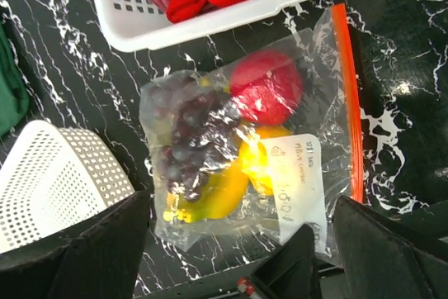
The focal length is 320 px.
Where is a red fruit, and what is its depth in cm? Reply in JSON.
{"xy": [266, 83], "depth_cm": 30.6}
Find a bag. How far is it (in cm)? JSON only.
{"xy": [253, 139], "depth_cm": 32.4}
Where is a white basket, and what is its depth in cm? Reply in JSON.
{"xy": [133, 23], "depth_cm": 35.3}
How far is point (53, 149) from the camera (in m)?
0.55
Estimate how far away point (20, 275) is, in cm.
6.4
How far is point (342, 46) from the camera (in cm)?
30.5
